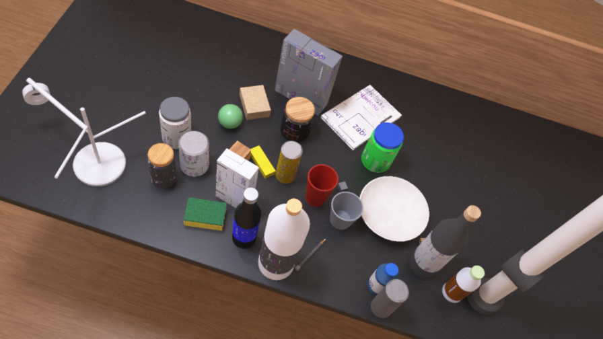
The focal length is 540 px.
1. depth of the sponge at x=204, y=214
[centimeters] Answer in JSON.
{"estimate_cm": 132}
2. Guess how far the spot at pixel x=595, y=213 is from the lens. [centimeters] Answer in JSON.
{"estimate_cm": 98}
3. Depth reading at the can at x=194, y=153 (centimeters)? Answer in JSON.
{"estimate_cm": 131}
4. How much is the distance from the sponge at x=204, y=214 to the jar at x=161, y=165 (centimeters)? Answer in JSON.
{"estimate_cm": 16}
